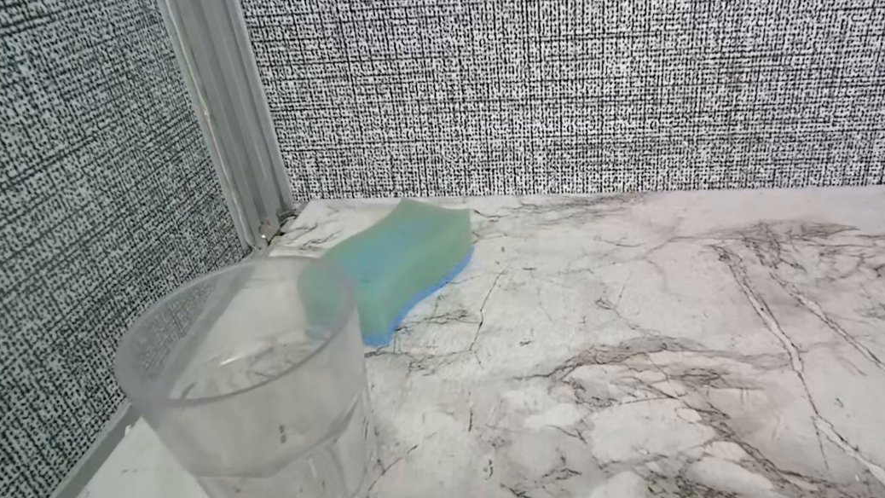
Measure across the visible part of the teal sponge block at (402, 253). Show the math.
Actual size ≈ 5.8 cm
Edges: (380, 221), (429, 294)
Size in pixels = √((429 - 380)² + (294 - 221)²) = 88 px
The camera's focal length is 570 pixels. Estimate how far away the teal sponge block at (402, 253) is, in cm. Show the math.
Depth = focal length × actual size / size in pixels = 570 × 5.8 / 88 = 37.6 cm
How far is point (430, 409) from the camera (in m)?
0.295
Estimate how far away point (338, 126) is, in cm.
51.2
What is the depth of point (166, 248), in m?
0.430
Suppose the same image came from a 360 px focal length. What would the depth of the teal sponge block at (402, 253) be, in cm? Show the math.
Depth = focal length × actual size / size in pixels = 360 × 5.8 / 88 = 23.7 cm
